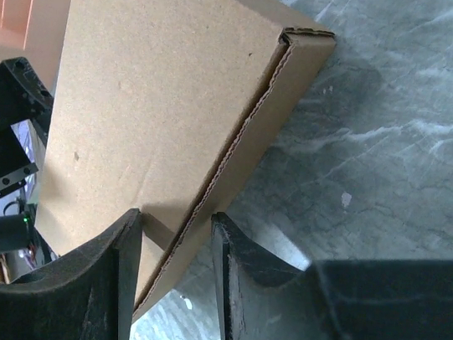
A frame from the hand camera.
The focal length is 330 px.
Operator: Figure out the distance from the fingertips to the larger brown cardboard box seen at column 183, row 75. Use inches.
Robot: 2.5 inches
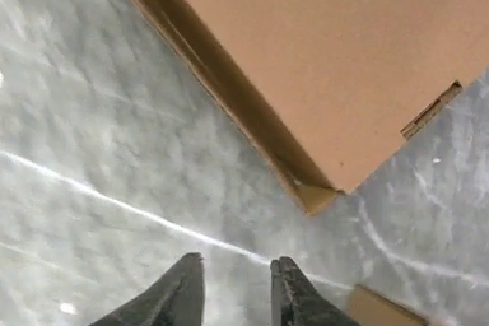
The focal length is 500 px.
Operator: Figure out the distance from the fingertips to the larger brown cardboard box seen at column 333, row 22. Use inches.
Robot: 2.9 inches
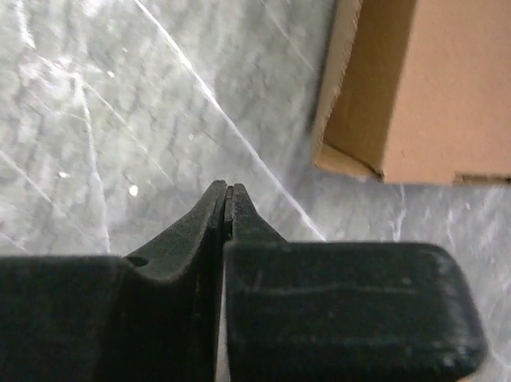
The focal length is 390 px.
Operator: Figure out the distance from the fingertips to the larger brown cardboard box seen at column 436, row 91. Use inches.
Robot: 3.1 inches
